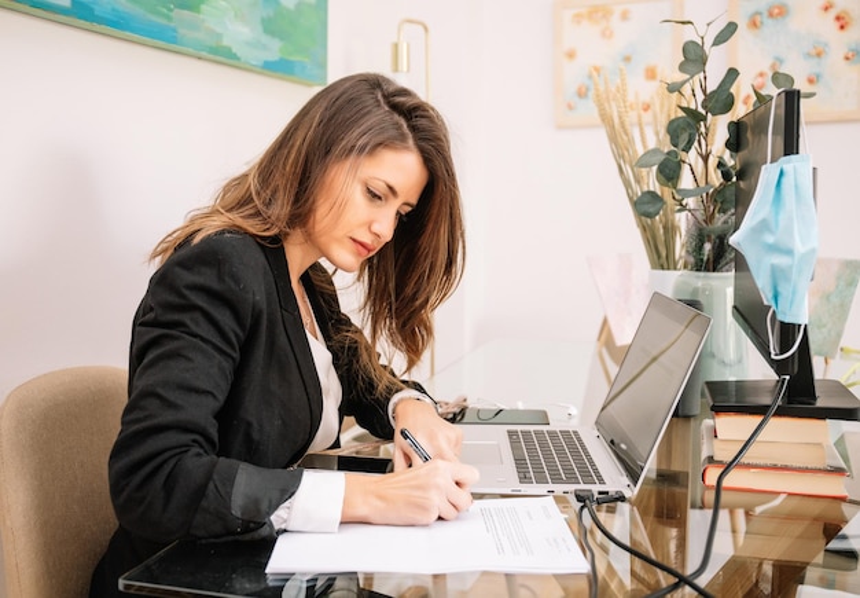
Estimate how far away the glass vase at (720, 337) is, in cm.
147.7
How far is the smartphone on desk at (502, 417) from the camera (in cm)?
151.0
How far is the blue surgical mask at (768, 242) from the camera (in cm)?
100.3
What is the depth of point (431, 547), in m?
0.82
